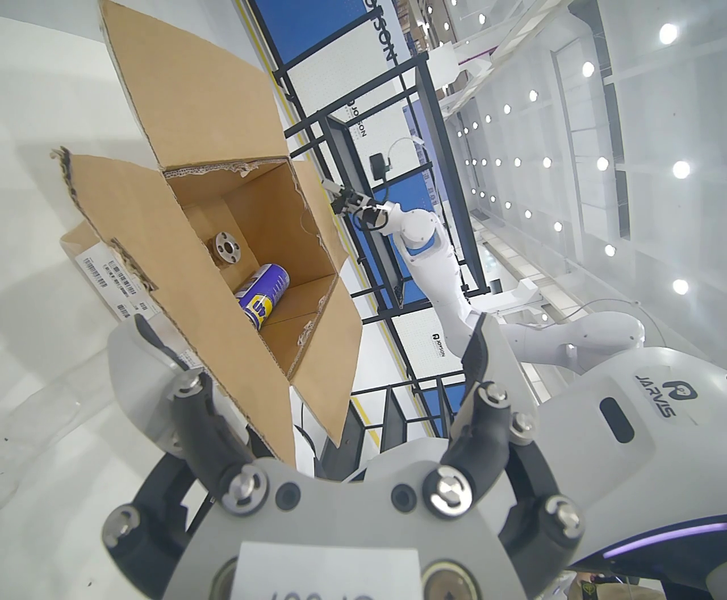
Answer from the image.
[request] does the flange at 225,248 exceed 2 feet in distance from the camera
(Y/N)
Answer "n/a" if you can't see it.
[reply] N
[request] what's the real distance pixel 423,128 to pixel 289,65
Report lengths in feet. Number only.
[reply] 4.8
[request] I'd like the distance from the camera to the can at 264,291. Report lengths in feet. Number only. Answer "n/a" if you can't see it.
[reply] 1.5
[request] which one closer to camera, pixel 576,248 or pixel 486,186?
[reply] pixel 576,248
